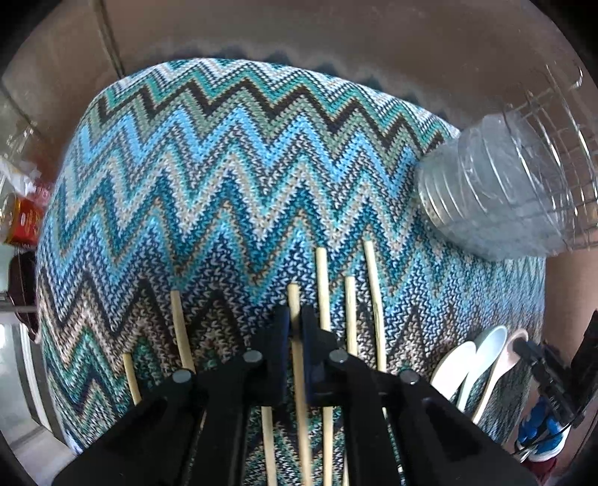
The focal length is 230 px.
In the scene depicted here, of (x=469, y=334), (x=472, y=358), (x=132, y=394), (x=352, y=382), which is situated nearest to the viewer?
(x=352, y=382)

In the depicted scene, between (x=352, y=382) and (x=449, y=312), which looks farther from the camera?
(x=449, y=312)

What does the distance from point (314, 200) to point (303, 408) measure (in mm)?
127

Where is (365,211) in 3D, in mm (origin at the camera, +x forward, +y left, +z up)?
(142, -45, 26)

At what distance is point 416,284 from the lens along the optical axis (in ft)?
0.47

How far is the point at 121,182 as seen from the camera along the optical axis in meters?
0.11

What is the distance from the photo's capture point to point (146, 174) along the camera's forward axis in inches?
4.55

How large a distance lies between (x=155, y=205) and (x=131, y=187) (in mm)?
23

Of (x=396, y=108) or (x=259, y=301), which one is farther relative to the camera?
(x=396, y=108)

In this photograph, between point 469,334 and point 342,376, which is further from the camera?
point 469,334

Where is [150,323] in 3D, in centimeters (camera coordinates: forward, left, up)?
(10.4, 8.0, -4.0)

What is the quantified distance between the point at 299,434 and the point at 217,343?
0.255ft

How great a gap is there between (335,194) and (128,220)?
129 mm

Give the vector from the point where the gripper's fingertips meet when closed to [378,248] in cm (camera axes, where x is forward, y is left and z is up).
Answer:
(0.9, -5.3, 3.7)

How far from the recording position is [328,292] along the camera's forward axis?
12.9 centimetres

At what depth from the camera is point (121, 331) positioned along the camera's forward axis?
0.321 feet

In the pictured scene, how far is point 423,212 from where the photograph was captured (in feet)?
0.49

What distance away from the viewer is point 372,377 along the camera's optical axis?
0.215 ft

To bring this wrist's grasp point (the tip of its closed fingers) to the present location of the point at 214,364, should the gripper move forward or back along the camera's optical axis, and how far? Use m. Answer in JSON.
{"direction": "back", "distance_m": 0.021}

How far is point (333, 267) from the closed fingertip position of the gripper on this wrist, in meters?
0.03

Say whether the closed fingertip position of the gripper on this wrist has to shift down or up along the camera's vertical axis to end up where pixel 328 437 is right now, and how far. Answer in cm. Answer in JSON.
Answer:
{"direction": "down", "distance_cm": 8.4}

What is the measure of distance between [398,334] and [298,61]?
24.0 cm

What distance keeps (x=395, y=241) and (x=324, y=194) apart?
0.187ft

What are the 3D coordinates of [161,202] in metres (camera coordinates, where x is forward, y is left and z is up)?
(0.116, 0.079, 0.029)

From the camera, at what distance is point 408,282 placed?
141 mm

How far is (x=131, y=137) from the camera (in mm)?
115

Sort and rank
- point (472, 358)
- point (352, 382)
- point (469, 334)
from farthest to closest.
1. point (469, 334)
2. point (472, 358)
3. point (352, 382)
